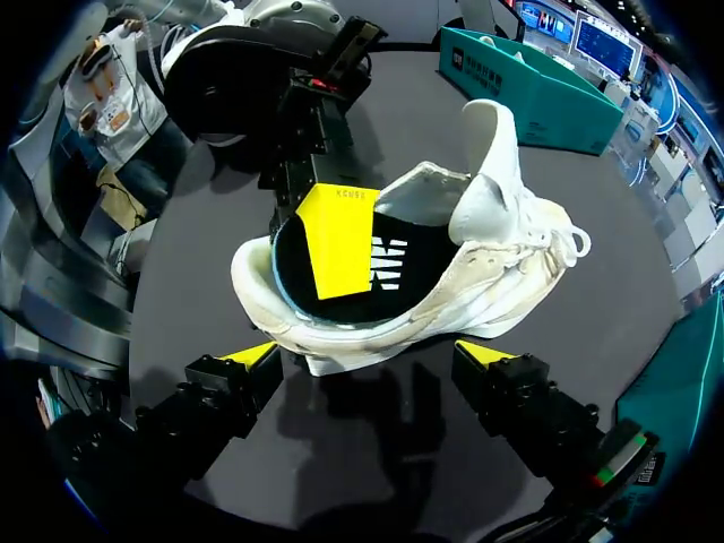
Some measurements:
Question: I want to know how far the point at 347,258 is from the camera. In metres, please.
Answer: 0.085 meters

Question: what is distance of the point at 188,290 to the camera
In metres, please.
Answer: 0.228 meters

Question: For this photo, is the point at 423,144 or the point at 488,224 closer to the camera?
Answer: the point at 488,224

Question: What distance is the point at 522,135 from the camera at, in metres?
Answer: 0.292 meters

